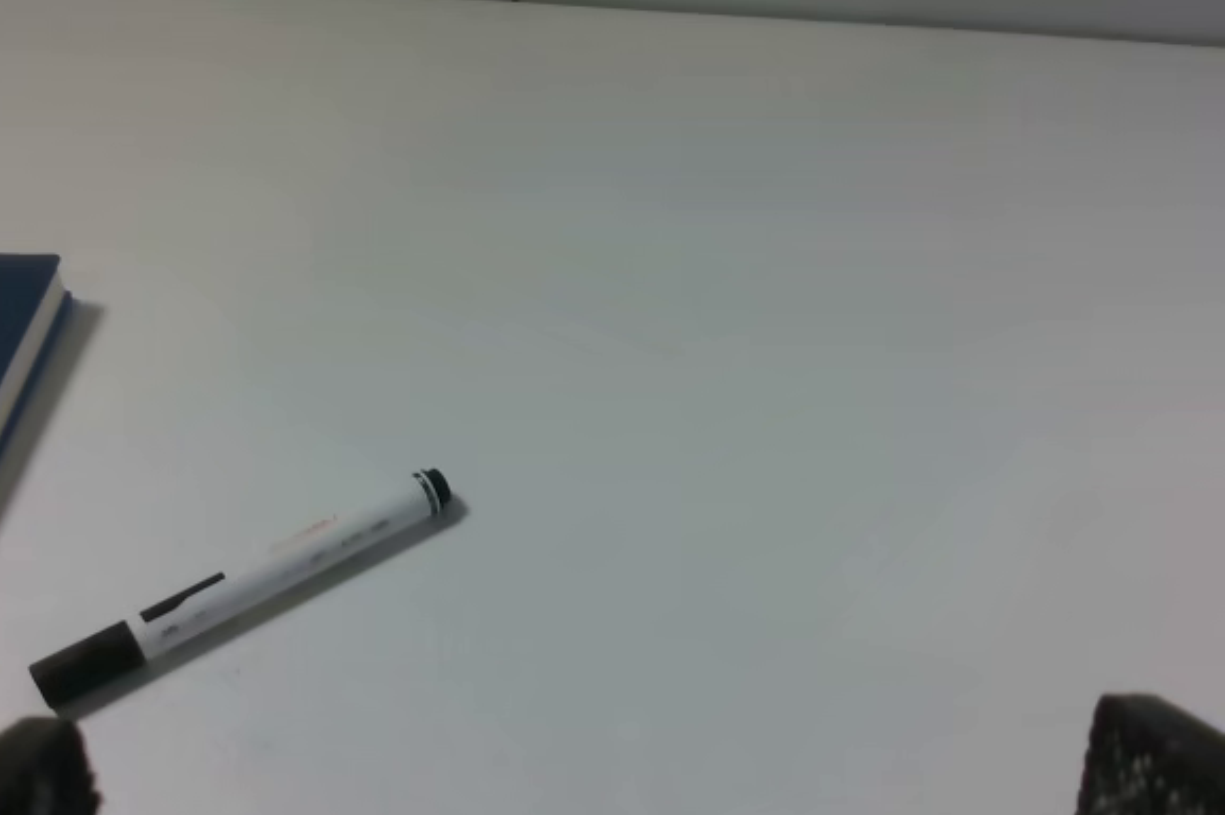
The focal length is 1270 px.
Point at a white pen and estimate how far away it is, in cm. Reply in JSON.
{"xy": [124, 648], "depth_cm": 40.0}
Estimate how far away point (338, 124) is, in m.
0.594
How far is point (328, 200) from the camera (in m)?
0.558
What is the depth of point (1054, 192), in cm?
56.2
